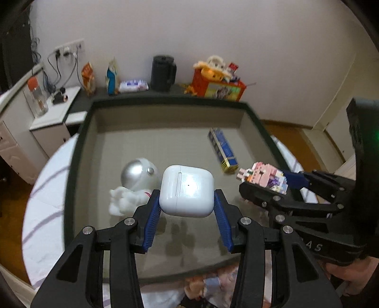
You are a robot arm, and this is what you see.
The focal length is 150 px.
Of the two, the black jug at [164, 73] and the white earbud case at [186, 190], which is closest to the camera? white earbud case
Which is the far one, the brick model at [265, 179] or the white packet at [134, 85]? white packet
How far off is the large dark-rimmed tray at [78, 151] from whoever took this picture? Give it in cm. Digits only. 14.0
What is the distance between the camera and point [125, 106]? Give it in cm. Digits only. 20.6
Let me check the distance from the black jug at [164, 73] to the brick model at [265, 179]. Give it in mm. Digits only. 840
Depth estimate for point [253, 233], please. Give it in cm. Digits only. 6.1
